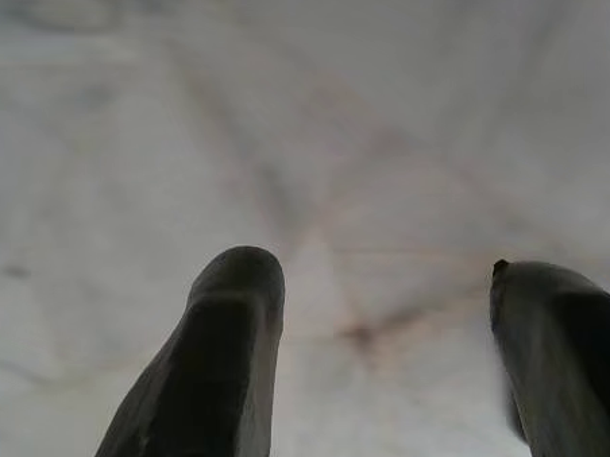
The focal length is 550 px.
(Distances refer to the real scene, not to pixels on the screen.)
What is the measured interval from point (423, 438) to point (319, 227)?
289 millimetres

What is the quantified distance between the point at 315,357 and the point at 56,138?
0.518 m

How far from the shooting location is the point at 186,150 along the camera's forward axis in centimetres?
80.5

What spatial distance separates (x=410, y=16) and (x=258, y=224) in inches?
14.87

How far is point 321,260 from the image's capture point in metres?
0.694

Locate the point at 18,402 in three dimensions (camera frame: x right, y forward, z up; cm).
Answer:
(-43.4, 86.2, -26.4)

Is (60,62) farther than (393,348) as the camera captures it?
Yes

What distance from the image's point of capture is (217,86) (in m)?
0.807

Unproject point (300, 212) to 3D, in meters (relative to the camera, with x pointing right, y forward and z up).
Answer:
(-0.005, 0.721, 0.021)

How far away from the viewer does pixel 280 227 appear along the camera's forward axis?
2.383 feet

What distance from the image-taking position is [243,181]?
2.519 ft

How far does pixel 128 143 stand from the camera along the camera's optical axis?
2.719ft

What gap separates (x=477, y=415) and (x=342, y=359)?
0.174 meters

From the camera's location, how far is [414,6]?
31.26 inches

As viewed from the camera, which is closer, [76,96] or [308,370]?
[308,370]

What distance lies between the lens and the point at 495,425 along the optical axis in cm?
64.1

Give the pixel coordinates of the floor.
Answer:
[307, 101]
